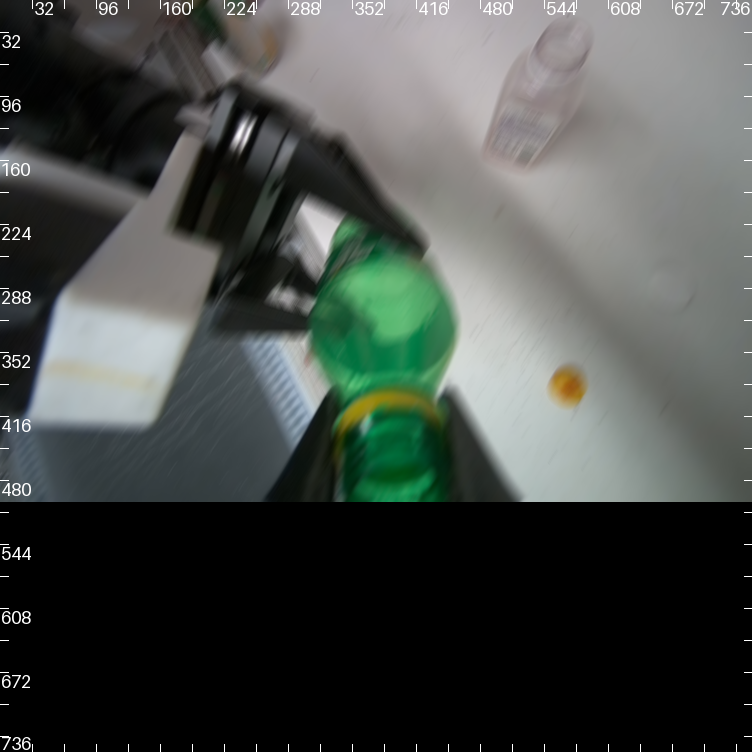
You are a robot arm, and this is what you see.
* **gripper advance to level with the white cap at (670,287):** 195 mm
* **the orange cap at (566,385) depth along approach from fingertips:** 146 mm
